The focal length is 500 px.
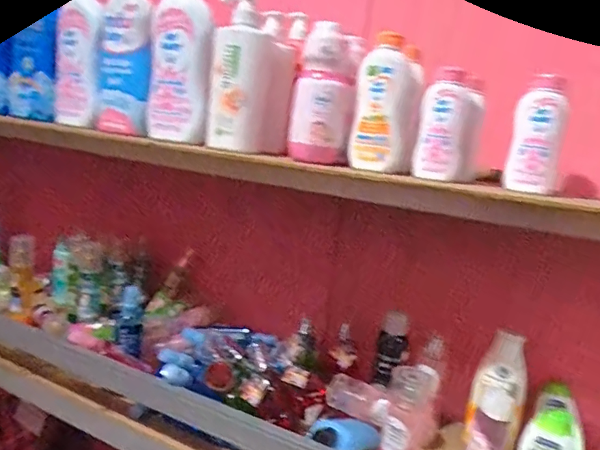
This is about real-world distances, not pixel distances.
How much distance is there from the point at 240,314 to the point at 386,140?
0.50 metres

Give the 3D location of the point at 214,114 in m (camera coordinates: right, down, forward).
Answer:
(-0.113, -0.145, 0.652)

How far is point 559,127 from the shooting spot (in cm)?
51.2

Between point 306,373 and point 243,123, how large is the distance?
14.49 inches

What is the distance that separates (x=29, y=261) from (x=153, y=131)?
1.202 feet

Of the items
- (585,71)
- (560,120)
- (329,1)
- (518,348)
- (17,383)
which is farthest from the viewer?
(329,1)

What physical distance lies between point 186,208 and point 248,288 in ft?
0.62

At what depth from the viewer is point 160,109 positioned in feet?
2.35

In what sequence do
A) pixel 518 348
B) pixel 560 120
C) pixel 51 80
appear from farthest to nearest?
pixel 51 80 > pixel 518 348 > pixel 560 120

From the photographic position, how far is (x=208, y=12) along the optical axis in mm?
700

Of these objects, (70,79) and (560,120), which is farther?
(70,79)

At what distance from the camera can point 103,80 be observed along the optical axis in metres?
0.78

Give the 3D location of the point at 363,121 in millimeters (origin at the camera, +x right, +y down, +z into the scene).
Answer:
(74, -120, 577)

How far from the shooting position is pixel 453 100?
0.54m

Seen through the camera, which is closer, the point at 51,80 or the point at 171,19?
the point at 171,19

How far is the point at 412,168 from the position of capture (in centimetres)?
56.7

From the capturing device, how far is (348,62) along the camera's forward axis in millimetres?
610

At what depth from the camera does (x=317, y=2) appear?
1.11 metres

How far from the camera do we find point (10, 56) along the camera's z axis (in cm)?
89.3

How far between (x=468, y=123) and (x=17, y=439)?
1.15 metres

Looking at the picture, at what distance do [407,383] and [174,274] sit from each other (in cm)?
50.8

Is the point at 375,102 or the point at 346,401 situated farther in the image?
the point at 346,401

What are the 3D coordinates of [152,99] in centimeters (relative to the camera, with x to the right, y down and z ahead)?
(-21.2, -18.0, 71.2)
